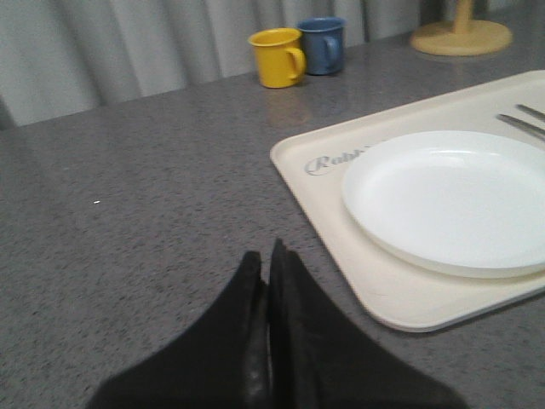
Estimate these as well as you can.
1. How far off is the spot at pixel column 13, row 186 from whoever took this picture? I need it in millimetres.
504
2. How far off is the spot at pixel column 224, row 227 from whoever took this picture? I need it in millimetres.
377
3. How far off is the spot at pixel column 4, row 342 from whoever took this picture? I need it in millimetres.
305
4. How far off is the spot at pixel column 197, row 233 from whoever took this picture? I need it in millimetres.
376
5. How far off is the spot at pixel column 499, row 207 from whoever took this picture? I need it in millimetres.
341
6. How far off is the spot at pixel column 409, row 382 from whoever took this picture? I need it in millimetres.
61
